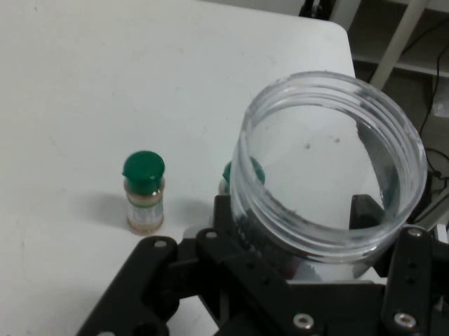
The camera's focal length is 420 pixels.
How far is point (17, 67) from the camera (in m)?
0.572
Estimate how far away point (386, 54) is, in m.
1.172
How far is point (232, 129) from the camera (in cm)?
55.7
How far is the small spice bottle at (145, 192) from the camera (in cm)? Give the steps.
Actual size: about 3.4 cm
Edge pixels: (125, 192), (163, 192)
Size in the image = 163 - 125 = 38 px
Depth = focal length * actual size / size in the image = 420 * 3.4 / 38 = 37.6 cm
